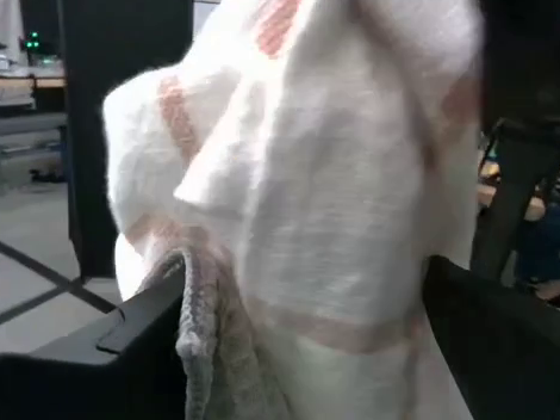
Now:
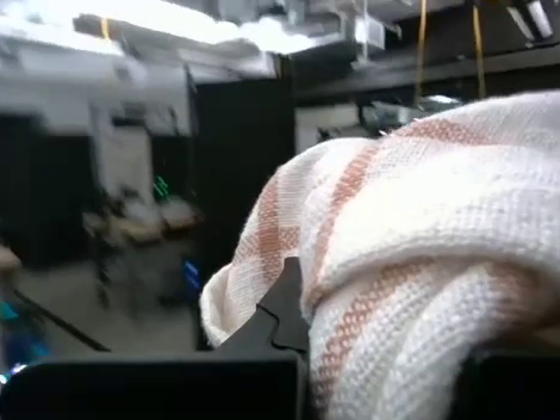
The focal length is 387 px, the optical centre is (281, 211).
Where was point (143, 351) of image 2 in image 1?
[8, 226]
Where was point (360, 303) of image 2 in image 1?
moved
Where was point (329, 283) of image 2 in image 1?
moved
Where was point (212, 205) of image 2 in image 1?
[86, 58]
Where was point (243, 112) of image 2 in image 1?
out of view
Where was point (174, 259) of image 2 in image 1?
[49, 129]
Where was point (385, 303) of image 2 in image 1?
moved
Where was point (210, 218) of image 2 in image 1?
[83, 74]
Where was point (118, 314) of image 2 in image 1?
out of view
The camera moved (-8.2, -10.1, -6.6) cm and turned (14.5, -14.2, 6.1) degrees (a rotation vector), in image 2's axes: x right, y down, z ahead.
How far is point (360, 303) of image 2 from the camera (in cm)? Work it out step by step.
Match in image 1: it moved, so can't triangulate
Estimated depth: about 6.4 cm
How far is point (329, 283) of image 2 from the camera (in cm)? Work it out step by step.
Match in image 1: it moved, so can't triangulate
Estimated depth: about 6.9 cm
